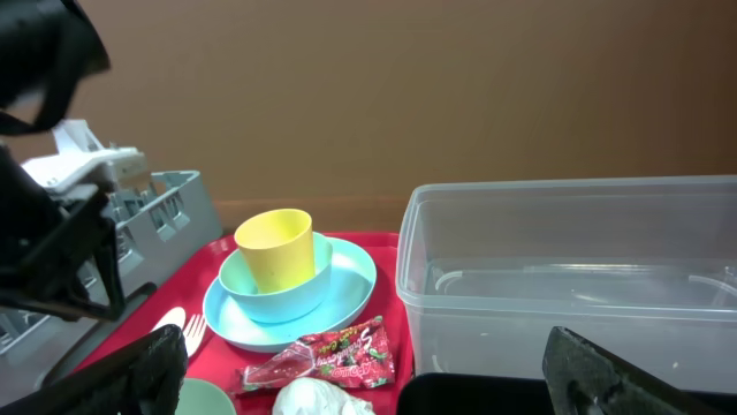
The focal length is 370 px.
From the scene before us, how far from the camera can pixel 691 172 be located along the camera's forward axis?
539 mm

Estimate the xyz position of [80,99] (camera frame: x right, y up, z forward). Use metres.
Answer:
(-0.517, 0.193, 0.671)

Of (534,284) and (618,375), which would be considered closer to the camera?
(618,375)

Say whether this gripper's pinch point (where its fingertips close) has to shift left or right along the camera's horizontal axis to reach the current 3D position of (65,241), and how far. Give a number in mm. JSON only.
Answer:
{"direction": "left", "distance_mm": 171}

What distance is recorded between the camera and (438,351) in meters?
0.251

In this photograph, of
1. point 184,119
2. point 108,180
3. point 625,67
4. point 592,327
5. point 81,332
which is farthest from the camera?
point 184,119

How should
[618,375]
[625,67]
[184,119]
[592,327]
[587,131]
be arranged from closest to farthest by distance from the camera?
1. [618,375]
2. [592,327]
3. [625,67]
4. [587,131]
5. [184,119]

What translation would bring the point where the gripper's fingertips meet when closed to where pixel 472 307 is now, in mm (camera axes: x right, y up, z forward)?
(65, -26, 129)

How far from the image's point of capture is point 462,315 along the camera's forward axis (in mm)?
228

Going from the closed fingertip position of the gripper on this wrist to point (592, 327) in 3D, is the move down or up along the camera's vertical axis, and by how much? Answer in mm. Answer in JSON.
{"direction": "down", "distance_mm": 37}

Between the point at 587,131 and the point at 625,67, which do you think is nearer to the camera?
the point at 625,67

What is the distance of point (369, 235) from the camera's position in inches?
19.15

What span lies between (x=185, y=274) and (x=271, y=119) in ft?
0.941

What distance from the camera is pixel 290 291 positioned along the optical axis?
339 mm

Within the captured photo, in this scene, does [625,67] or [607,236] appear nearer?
[607,236]

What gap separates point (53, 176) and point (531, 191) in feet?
1.246

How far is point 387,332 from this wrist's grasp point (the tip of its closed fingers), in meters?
0.258

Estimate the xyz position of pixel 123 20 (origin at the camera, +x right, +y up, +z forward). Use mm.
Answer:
(-388, 299, 594)

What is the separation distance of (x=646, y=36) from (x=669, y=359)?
443 mm

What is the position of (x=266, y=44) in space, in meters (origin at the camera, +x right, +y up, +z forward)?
(-0.151, 0.248, 0.570)

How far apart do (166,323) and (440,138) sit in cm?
44.2

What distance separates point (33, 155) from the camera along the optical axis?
74.8cm

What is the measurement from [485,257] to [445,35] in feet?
1.041

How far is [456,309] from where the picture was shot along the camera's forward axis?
0.226 meters

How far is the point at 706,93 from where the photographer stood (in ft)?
1.619

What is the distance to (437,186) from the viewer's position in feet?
1.254

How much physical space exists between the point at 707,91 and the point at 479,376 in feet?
1.716
